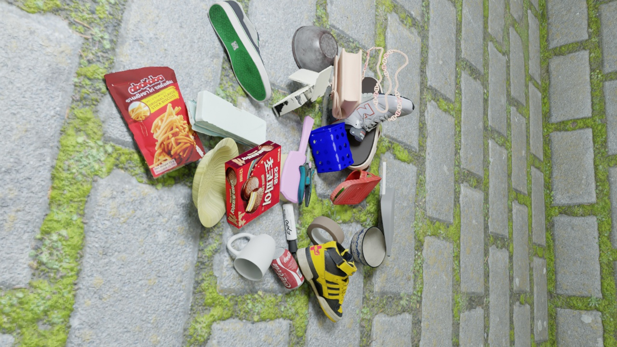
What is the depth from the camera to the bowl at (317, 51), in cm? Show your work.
Edges: (315, 26), (315, 71)
True size across the line of sight ~ 12.3 cm
Size in pixels = 71 - 26 = 45 px
Focal length ~ 440 px
Distance = focal length * true size / size in pixels = 440 * 12.3 / 45 = 120.3 cm
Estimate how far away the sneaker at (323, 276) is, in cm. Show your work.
Edges: (302, 248), (338, 321)
True size across the line of sight ~ 20.3 cm
Size in pixels = sqrt((338 - 302)**2 + (321 - 248)**2) = 81 px
Distance = focal length * true size / size in pixels = 440 * 20.3 / 81 = 110.3 cm
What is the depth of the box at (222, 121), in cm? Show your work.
Edges: (190, 108), (266, 130)
True size across the line of sight ~ 16.8 cm
Size in pixels = sqrt((266 - 190)**2 + (130 - 108)**2) = 79 px
Distance = focal length * true size / size in pixels = 440 * 16.8 / 79 = 93.6 cm
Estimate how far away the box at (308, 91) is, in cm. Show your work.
Edges: (272, 107), (329, 82)
True size across the line of sight ~ 15.2 cm
Size in pixels = sqrt((329 - 272)**2 + (107 - 82)**2) = 62 px
Distance = focal length * true size / size in pixels = 440 * 15.2 / 62 = 107.9 cm
